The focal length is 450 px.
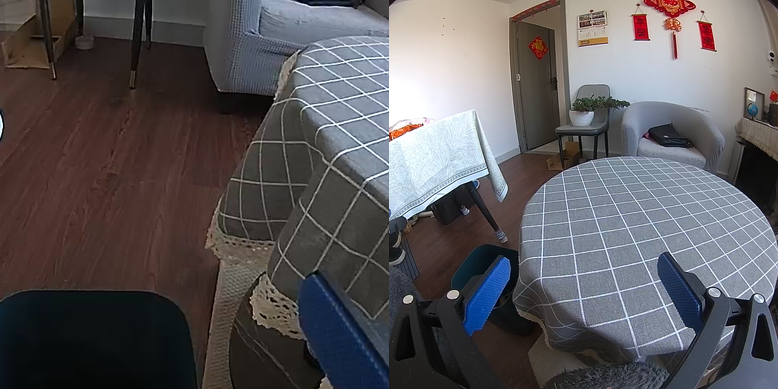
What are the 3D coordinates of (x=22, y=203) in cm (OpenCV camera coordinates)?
(-40.3, 2.6, 100.0)

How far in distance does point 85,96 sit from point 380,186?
50.66 inches

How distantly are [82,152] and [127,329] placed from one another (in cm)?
74.8

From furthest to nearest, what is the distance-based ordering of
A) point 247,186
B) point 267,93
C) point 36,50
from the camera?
1. point 36,50
2. point 267,93
3. point 247,186

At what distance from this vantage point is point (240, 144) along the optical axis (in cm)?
129.5

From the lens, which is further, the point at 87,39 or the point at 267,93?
the point at 87,39

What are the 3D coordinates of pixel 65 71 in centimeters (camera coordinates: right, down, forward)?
(-47.8, -46.3, 158.8)

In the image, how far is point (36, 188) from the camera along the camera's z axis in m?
1.053

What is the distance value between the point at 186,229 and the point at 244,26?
588mm

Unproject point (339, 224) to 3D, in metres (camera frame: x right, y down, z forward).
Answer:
(0.105, 0.023, 0.310)

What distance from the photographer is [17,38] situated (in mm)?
1628

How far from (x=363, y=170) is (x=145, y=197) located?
80.2 cm

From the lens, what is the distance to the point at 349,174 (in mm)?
308

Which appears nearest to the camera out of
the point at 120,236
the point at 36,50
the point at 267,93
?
the point at 120,236

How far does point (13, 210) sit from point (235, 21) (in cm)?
76.9

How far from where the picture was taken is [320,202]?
1.068 feet

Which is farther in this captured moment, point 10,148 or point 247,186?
point 10,148

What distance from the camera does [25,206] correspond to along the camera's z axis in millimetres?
997

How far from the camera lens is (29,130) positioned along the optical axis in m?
1.244

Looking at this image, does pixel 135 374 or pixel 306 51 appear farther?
pixel 135 374

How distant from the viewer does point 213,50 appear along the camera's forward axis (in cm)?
135.7

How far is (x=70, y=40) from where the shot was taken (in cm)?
173.5

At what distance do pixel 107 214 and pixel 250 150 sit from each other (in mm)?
620
